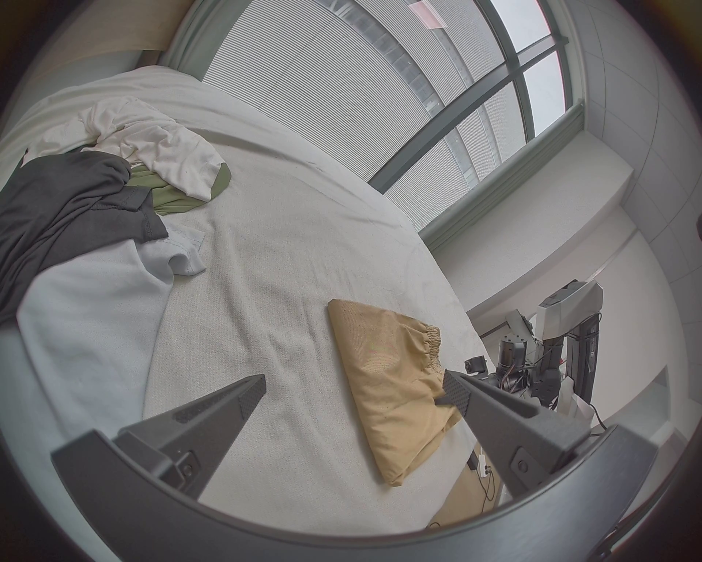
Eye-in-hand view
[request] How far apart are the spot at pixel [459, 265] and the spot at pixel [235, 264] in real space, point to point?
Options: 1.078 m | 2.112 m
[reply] 2.112 m
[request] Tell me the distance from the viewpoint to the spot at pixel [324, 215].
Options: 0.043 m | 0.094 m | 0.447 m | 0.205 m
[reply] 0.447 m
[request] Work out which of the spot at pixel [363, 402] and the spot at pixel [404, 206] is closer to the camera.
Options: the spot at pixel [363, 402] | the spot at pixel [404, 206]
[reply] the spot at pixel [363, 402]
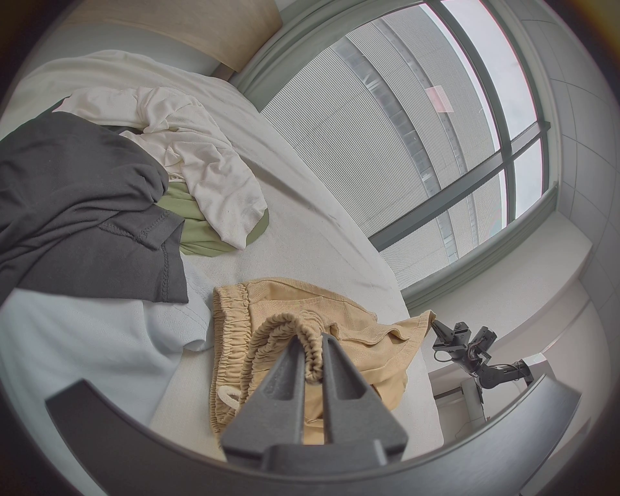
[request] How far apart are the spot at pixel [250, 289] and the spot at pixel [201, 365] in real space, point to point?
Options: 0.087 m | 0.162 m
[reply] 0.087 m
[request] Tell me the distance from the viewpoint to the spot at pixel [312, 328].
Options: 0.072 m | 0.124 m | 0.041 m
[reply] 0.072 m
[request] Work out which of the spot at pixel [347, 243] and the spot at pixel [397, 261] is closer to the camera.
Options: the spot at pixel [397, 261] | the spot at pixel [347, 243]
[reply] the spot at pixel [347, 243]
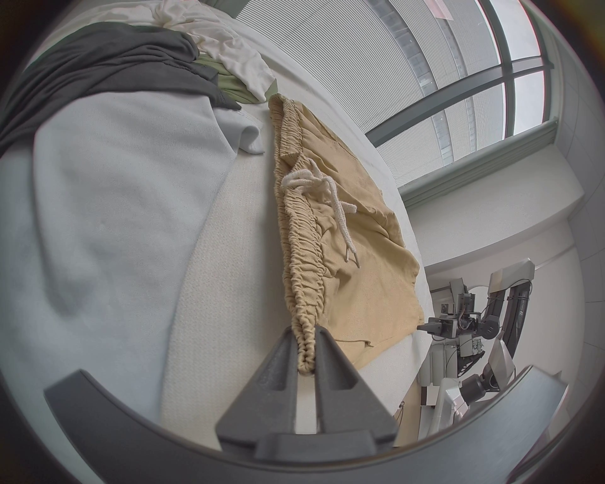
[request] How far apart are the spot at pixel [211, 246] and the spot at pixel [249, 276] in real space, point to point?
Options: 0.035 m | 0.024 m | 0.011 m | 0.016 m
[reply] 0.035 m
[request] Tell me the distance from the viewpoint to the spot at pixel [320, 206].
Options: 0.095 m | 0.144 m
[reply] 0.144 m
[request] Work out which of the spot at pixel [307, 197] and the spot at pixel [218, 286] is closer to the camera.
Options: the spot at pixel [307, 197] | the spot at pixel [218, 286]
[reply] the spot at pixel [218, 286]
